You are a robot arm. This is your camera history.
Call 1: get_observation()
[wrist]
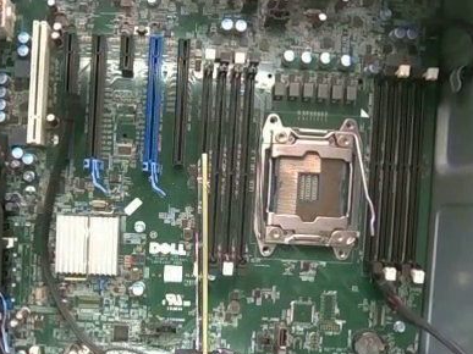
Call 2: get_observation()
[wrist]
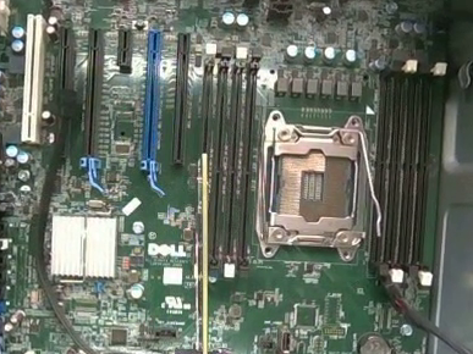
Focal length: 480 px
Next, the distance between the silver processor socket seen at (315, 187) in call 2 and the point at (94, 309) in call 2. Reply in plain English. About 179 millimetres, straight-line.
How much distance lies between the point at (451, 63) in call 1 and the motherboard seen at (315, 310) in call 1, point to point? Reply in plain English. Close to 203 millimetres.
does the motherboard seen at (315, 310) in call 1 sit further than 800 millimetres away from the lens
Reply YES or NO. NO
